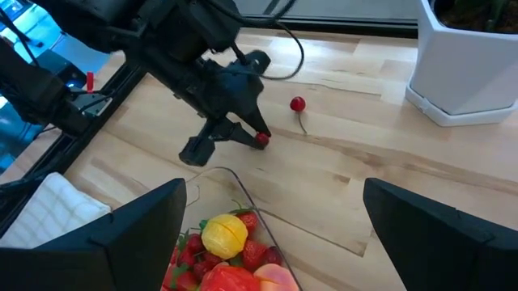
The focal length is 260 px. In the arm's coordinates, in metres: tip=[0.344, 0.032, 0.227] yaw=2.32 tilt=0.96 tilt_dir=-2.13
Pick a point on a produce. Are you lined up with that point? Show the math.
Produce: at (225, 231)
Spot straight below the gripper: (340, 263)
Offset right in the picture ≈ -0.114 m
Offset up in the picture ≈ 0.030 m
Picture right, in the arm's axes = (cos(yaw), sin(yaw)) = (cos(2.32), sin(2.32)) = (-0.681, 0.732)
Picture up, in the arm's axes = (-sin(yaw), cos(yaw)) = (-0.732, -0.681)
Move = offset right × picture right + offset up × picture up = -0.114 × (-0.681, 0.732) + 0.030 × (-0.732, -0.681) = (0.056, -0.104) m
Target = tip + move = (0.344, 0.032) + (0.056, -0.104) = (0.400, -0.072) m
Distance to move = √(0.056² + (-0.104)²) = 0.118 m
Lined up (within 0.02 m)? 0.118 ≥ 0.02, so no
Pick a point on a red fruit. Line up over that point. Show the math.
Red fruit: at (254, 250)
Spot straight below the gripper: (340, 263)
Offset right in the picture ≈ -0.094 m
Offset up in the picture ≈ 0.014 m
Picture right, in the arm's axes = (cos(yaw), sin(yaw)) = (cos(2.32), sin(2.32)) = (-0.681, 0.732)
Picture up, in the arm's axes = (-sin(yaw), cos(yaw)) = (-0.732, -0.681)
Move = offset right × picture right + offset up × picture up = -0.094 × (-0.681, 0.732) + 0.014 × (-0.732, -0.681) = (0.054, -0.078) m
Target = tip + move = (0.344, 0.032) + (0.054, -0.078) = (0.398, -0.046) m
Distance to move = √(0.054² + (-0.078)²) = 0.095 m
Already lined up (within 0.02 m)? 0.095 ≥ 0.02, so no
